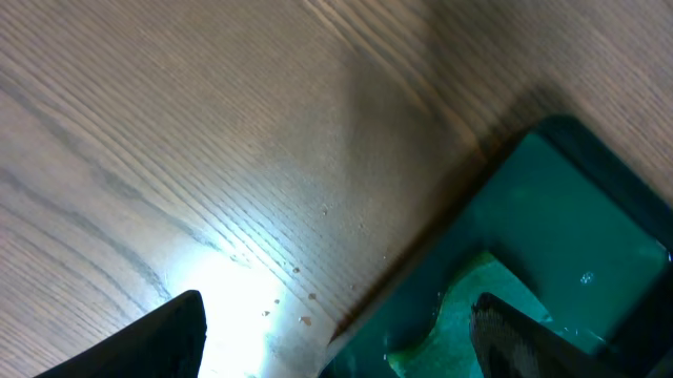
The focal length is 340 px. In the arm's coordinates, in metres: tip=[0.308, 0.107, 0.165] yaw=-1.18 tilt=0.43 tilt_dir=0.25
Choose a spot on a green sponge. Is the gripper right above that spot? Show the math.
Green sponge: pixel (440, 357)
Spot straight below the gripper: (322, 225)
Gap right in the image ≈ 0.097 m
Gap up in the image ≈ -0.107 m
Image right, in the arm's axes = (cos(yaw), sin(yaw)) = (cos(-1.18), sin(-1.18)) = (0.381, -0.925)
Image up, in the arm's axes = (-sin(yaw), cos(yaw)) = (0.925, 0.381)
Move = gap right × image right + gap up × image up = 0.097 × (0.381, -0.925) + (-0.107) × (0.925, 0.381) = (-0.062, -0.130) m
Target = tip + move = (0.308, 0.107) + (-0.062, -0.130) = (0.246, -0.023) m
Distance to move = √((-0.062)² + (-0.130)²) = 0.144 m
Lined up (within 0.02 m)? 0.144 ≥ 0.02, so no
